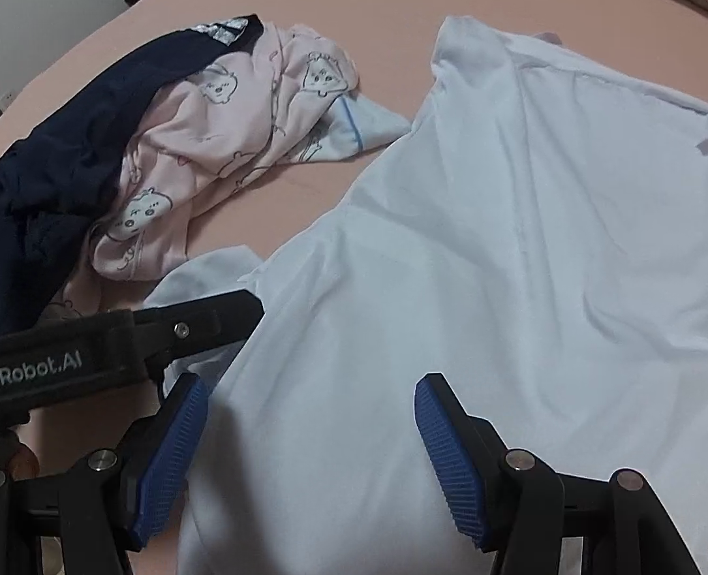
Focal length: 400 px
(1) From where this photo was taken, how far away is point (62,284)?
Solution: about 17.4 cm
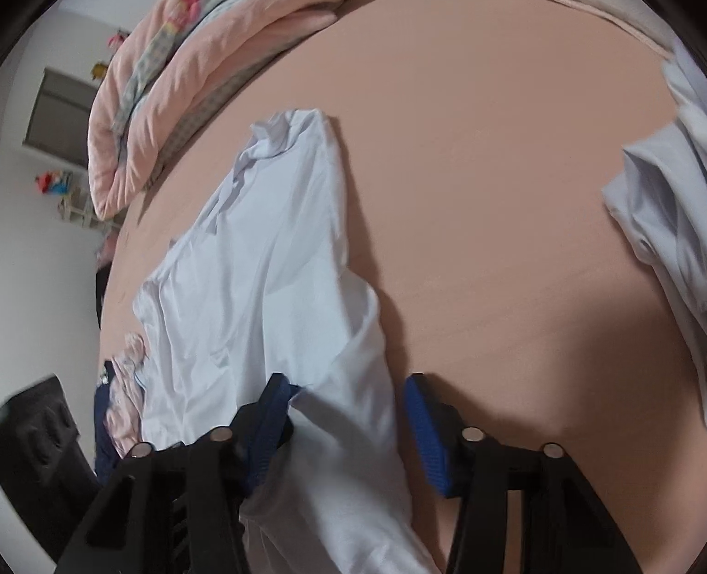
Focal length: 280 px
(2) From where this photo was taken, how far away is point (167,446)?
Solution: about 21.9 cm
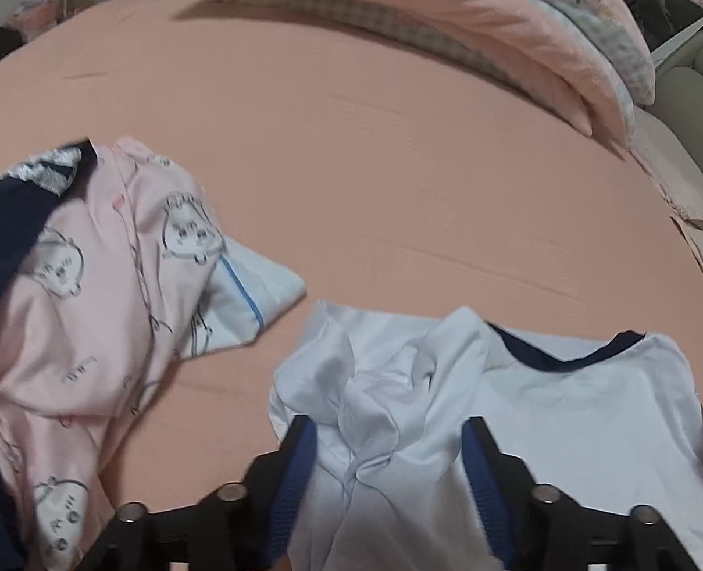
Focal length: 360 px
(3) From where this photo was taken, how far away is point (561,460)?
Solution: about 15.3 cm
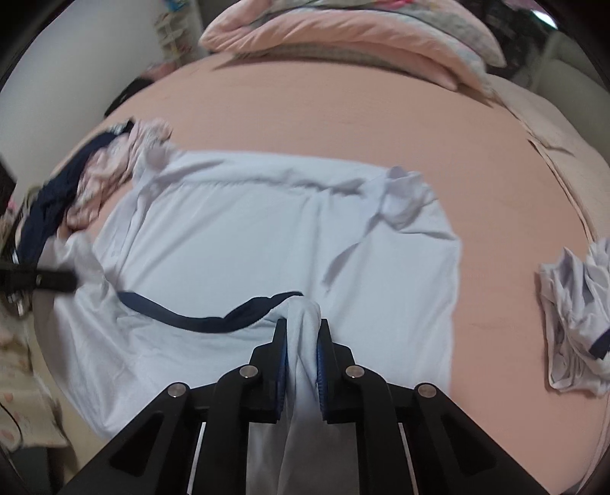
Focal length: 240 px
(4) From where this photo was taken, how far away is point (228,364)?
Solution: about 12.3 cm
